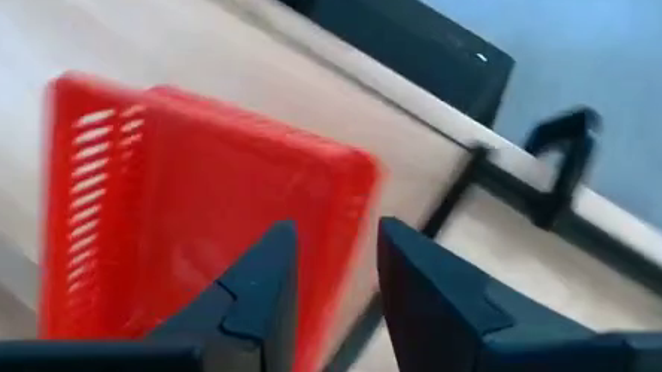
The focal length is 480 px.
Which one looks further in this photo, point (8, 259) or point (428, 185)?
point (8, 259)

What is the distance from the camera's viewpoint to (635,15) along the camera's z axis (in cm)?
118.0

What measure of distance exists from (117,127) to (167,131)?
0.03m

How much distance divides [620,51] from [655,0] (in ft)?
0.47

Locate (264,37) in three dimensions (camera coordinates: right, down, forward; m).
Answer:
(-0.039, -0.087, 0.275)

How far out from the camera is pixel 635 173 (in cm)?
117.3

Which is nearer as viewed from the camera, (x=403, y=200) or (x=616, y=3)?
(x=403, y=200)

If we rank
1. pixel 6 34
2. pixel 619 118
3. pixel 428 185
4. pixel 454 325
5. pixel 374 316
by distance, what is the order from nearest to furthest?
1. pixel 454 325
2. pixel 374 316
3. pixel 428 185
4. pixel 6 34
5. pixel 619 118

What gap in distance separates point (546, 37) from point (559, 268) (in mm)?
963

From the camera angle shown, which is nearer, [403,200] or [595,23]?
[403,200]

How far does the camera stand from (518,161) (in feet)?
1.29

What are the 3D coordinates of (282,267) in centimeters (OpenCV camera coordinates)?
(-0.8, 1.3, 7.9)

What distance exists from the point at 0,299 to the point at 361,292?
38.4 cm

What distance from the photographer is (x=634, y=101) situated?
1.18 metres

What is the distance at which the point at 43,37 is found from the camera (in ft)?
0.94

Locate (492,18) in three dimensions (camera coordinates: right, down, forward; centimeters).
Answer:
(39.9, -41.6, 120.0)

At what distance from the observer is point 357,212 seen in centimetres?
22.1

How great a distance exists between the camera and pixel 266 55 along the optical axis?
0.28 meters

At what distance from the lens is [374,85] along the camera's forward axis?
272 millimetres

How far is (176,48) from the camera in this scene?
0.28 metres

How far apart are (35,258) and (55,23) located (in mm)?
149

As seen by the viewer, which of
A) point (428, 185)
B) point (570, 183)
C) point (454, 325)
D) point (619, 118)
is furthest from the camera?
point (619, 118)

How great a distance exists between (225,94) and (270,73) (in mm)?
29
